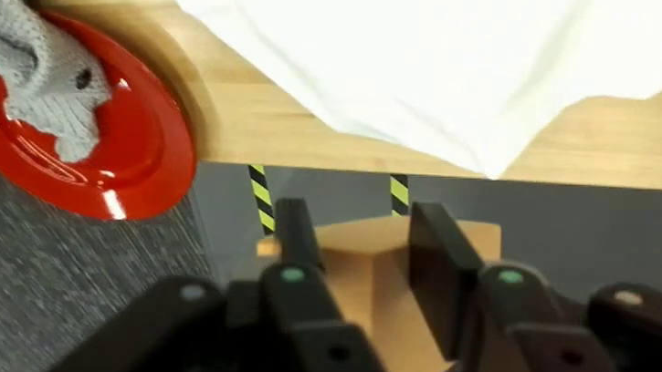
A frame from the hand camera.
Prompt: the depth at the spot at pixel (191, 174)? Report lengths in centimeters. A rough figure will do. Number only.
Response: 62

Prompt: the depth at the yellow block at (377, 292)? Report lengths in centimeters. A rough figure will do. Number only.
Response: 17

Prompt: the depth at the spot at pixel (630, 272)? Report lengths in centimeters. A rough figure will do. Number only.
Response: 209

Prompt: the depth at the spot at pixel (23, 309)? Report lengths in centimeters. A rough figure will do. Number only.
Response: 322

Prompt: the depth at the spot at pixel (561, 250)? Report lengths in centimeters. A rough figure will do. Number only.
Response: 208

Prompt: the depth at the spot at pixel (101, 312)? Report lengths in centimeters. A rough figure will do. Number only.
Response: 304

